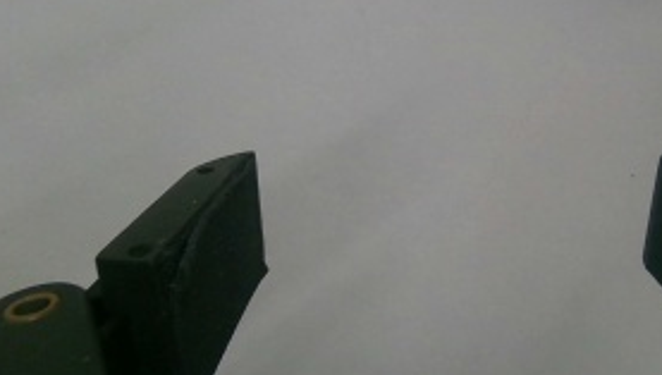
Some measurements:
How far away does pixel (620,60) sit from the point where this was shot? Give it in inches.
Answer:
Looking through the camera, pixel (620,60) is about 9.6 inches away.
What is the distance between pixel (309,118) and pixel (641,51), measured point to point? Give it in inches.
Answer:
Straight-line distance, pixel (309,118) to pixel (641,51): 7.1 inches.
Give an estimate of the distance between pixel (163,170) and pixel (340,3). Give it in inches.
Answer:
The Euclidean distance from pixel (163,170) to pixel (340,3) measures 4.1 inches.
